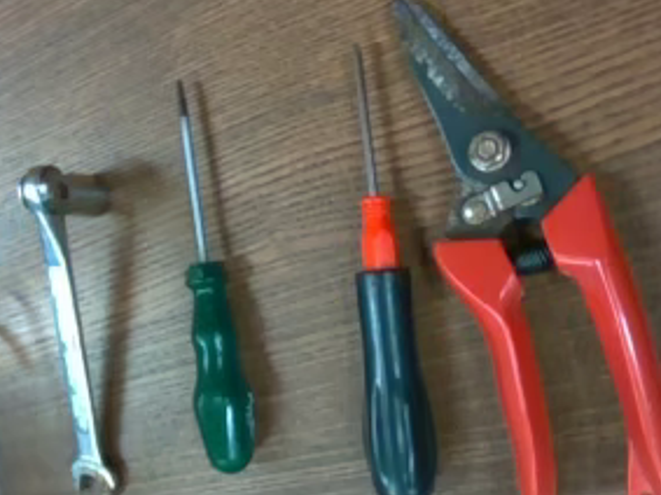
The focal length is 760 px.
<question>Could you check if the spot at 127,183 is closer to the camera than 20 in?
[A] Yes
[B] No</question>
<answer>A</answer>
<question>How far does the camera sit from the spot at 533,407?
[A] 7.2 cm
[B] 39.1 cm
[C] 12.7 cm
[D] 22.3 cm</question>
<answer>D</answer>
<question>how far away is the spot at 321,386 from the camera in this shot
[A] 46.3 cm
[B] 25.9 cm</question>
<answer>B</answer>
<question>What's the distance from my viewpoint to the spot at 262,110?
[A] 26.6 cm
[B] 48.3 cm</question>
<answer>A</answer>
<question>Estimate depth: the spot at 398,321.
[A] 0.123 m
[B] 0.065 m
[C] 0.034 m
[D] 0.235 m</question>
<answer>D</answer>
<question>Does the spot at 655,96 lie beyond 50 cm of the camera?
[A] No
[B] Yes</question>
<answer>A</answer>
